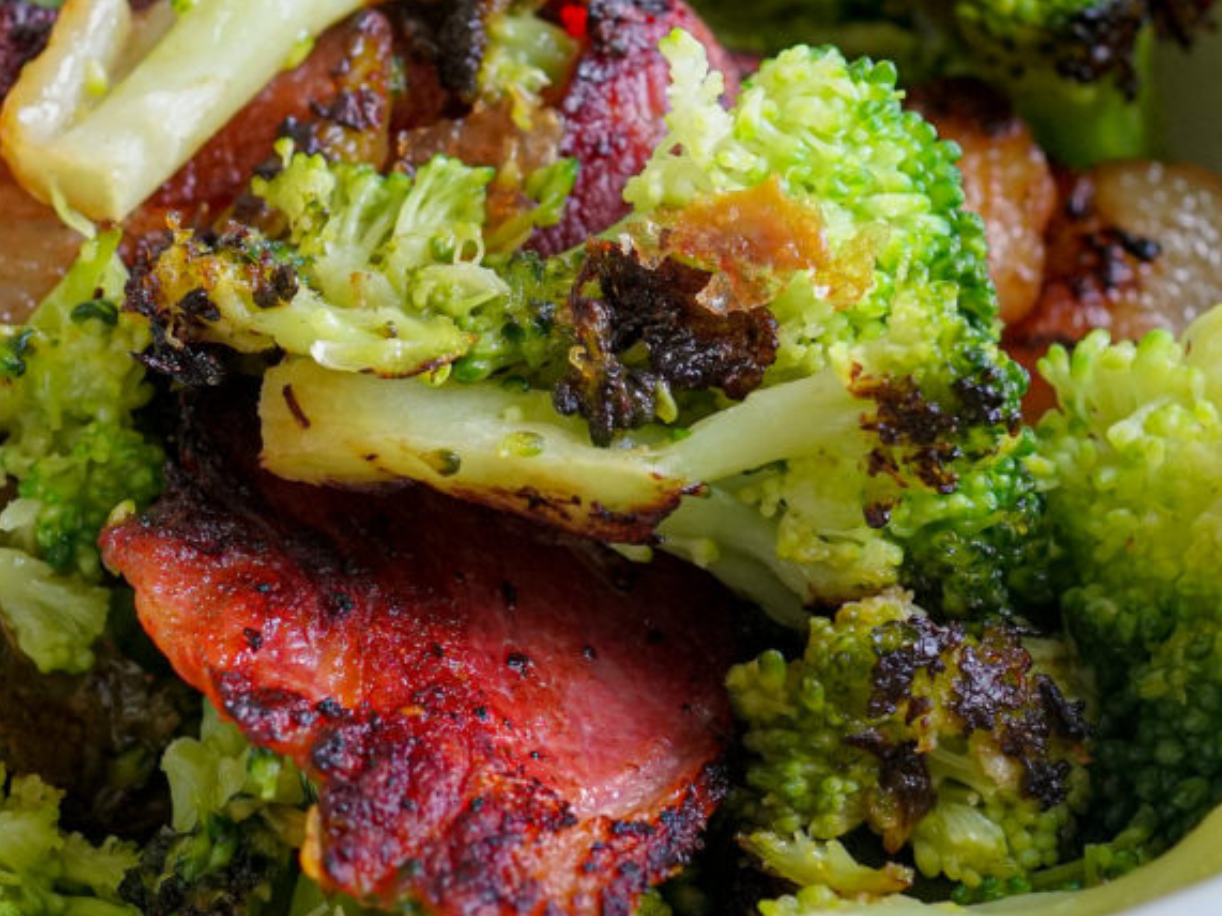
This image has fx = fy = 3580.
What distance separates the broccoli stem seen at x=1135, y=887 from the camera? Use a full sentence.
Relative to the camera, the broccoli stem seen at x=1135, y=887 sits at a depth of 23.3 cm.

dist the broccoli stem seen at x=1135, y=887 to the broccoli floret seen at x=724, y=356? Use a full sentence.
The broccoli stem seen at x=1135, y=887 and the broccoli floret seen at x=724, y=356 sit about 4.5 cm from each other.

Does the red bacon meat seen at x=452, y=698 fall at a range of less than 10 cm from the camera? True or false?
false

